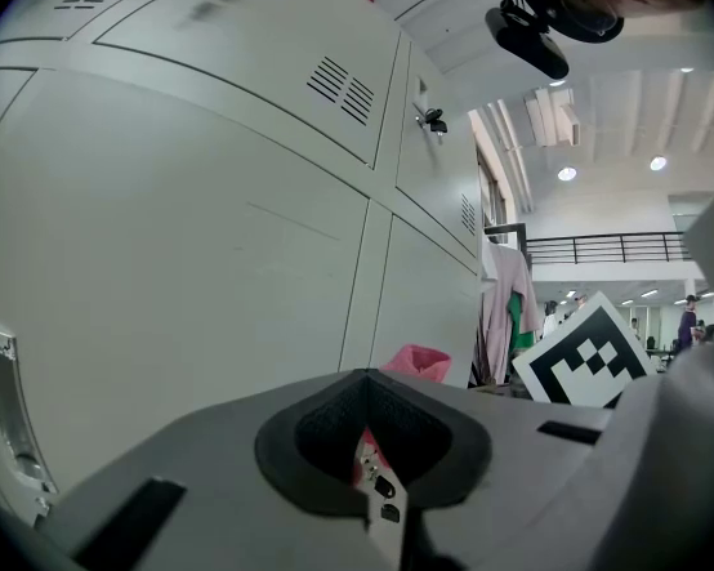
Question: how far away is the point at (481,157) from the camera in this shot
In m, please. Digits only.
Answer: 3.416

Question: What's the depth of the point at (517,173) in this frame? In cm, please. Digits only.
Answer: 338.7

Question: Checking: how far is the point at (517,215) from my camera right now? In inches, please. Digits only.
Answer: 163.9

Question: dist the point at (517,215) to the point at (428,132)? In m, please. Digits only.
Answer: 5.999

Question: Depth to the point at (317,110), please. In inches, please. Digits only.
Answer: 4.8

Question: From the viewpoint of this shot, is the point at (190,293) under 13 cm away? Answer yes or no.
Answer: Yes

